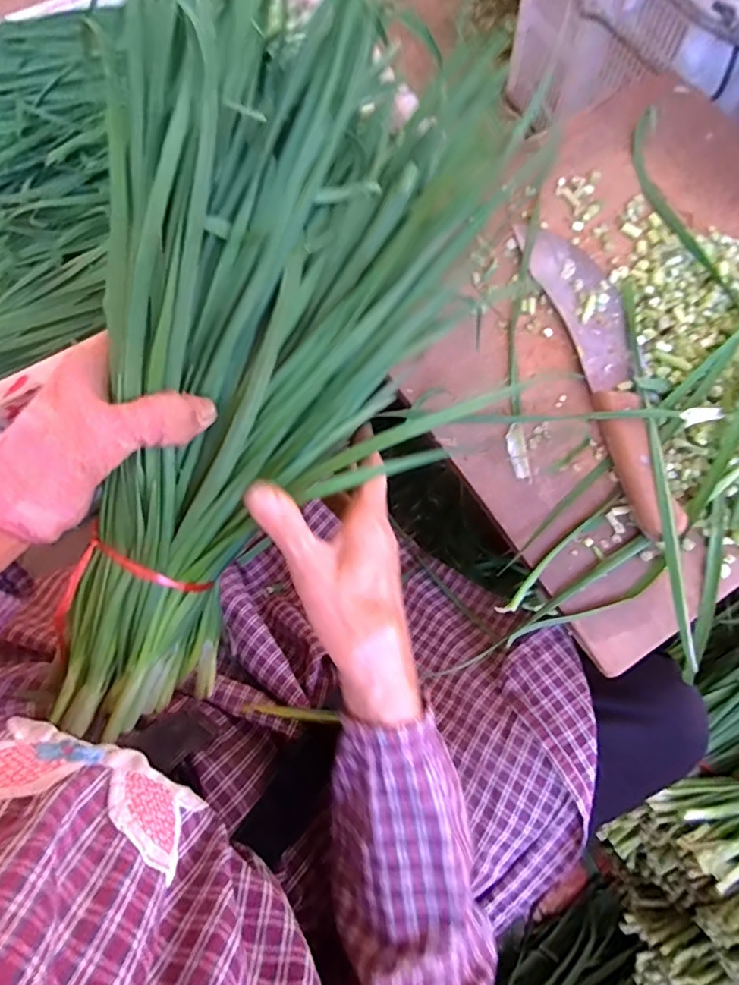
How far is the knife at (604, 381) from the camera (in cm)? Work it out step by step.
Opposite edges: (536, 234), (660, 530)
True span across the view ≈ 26.2 cm
Apparent span = √((660 − 536)² + (530 − 234)²) = 321 px
Focal length ≈ 510 px
Depth = focal length × true span ÷ apparent span = 510 × 26.2 ÷ 321 = 41.6 cm
